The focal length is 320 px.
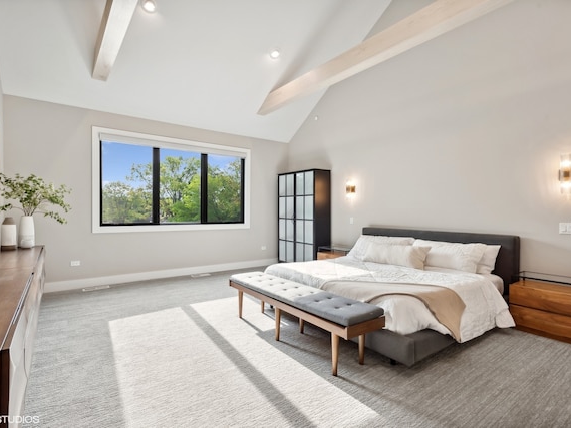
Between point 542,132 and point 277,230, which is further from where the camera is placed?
point 277,230

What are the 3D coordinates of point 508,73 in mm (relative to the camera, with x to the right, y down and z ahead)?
(2624, -1657, 3794)

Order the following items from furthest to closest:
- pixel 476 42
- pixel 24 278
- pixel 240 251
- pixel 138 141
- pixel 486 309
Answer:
pixel 240 251 → pixel 138 141 → pixel 476 42 → pixel 486 309 → pixel 24 278

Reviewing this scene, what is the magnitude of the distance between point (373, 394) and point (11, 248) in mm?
3662

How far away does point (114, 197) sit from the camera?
203 inches

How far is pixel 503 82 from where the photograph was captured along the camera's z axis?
12.6 feet

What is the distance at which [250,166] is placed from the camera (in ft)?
21.5

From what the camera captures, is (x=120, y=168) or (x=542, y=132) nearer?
(x=542, y=132)

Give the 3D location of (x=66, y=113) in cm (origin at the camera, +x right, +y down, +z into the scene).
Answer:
(-324, -149, 461)

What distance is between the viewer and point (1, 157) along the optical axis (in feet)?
13.0

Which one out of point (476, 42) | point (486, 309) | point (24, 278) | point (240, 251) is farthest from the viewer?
point (240, 251)

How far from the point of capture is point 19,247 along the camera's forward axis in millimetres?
3383

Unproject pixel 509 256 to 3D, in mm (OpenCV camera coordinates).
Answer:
(2545, 480, 3663)

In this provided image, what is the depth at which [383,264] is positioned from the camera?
4162mm

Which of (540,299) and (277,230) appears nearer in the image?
(540,299)

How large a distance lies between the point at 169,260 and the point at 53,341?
2709 mm

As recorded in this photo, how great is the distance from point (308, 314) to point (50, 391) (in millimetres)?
1907

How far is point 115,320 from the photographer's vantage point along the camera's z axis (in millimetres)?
3463

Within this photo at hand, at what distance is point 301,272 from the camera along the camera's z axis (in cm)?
360

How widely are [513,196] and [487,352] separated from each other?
194 centimetres

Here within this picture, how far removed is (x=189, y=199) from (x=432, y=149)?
421 centimetres

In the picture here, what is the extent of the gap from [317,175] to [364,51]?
2.54 meters

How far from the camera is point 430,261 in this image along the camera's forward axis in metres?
4.00
